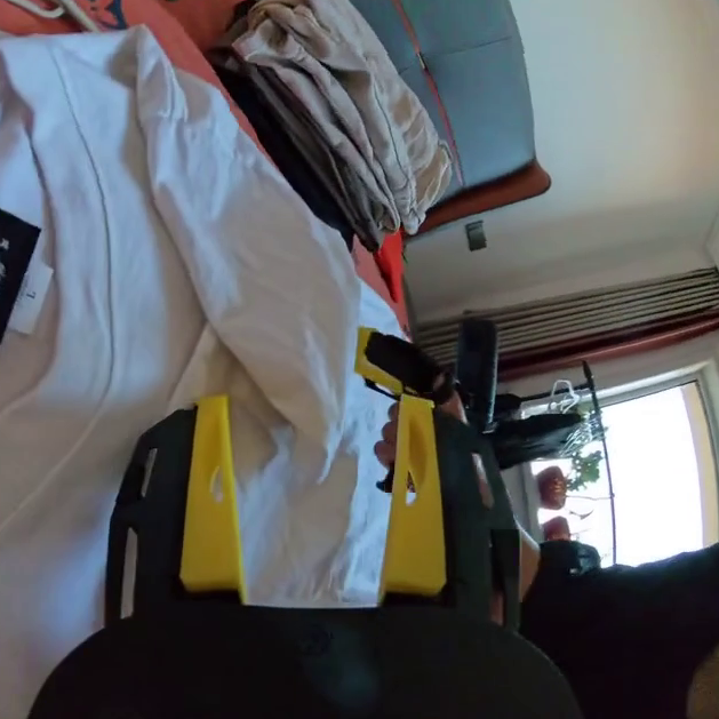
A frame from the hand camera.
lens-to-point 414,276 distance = 1.607m
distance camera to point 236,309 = 0.156m
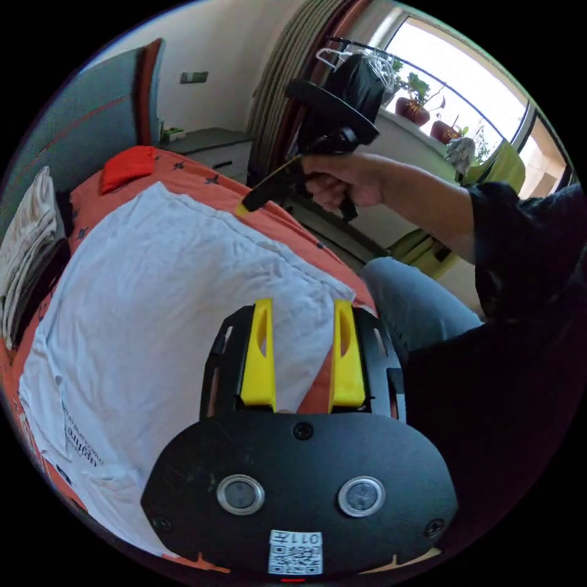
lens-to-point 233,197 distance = 0.319m
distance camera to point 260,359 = 0.077m
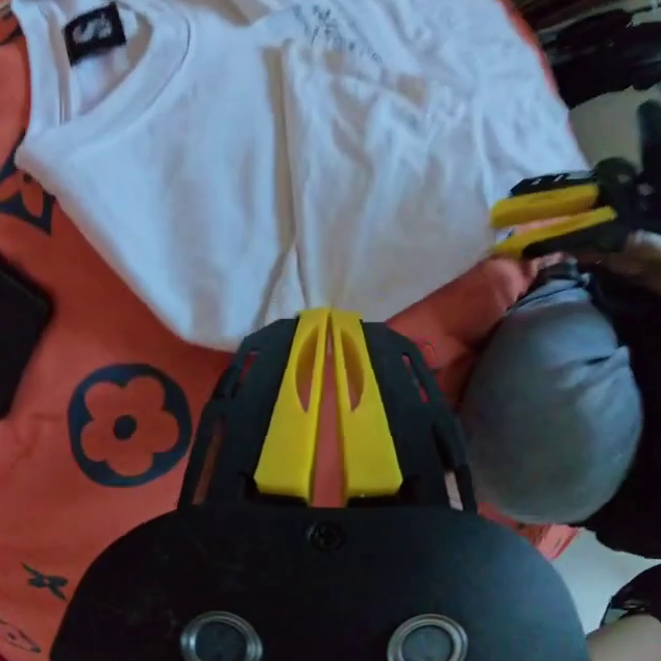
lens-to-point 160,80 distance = 0.106m
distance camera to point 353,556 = 0.046m
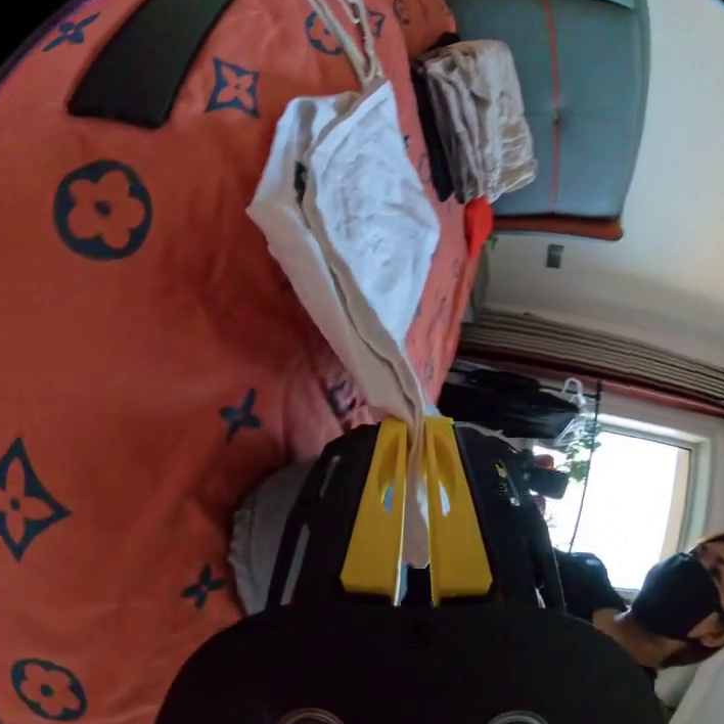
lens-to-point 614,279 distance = 1.227m
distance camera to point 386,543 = 0.064m
